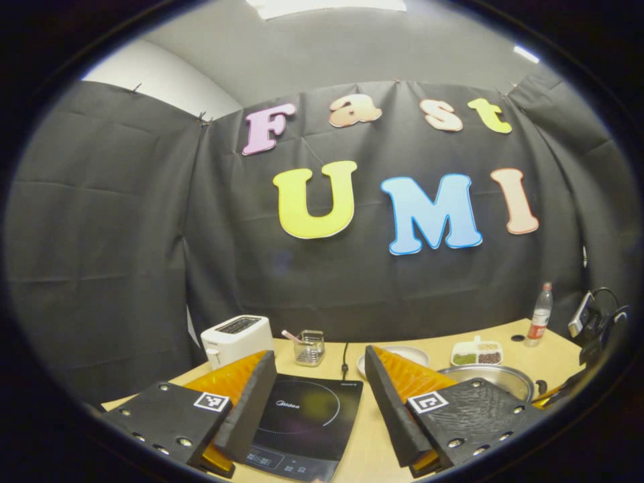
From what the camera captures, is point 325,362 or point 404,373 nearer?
point 404,373

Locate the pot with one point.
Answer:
[493, 379]

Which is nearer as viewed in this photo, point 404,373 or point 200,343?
point 404,373

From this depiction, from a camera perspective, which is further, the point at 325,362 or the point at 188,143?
the point at 188,143

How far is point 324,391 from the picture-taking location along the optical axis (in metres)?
0.372

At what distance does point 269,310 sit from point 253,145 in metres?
0.908

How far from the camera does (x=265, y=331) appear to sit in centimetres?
62.2

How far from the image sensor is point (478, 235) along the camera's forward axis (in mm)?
664

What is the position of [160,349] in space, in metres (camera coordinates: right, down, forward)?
(-0.710, 0.532, 0.620)

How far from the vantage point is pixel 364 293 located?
771 millimetres

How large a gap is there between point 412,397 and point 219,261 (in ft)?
3.237

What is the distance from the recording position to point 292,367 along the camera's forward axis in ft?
1.905

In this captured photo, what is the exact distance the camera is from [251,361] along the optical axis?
126mm

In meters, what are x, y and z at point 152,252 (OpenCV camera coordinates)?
(-0.756, 0.050, 0.737)

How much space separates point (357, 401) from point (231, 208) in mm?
957

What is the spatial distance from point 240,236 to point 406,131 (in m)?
0.903

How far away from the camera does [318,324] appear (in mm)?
804

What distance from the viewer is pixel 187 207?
3.189ft

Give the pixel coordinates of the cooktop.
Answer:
[303,419]
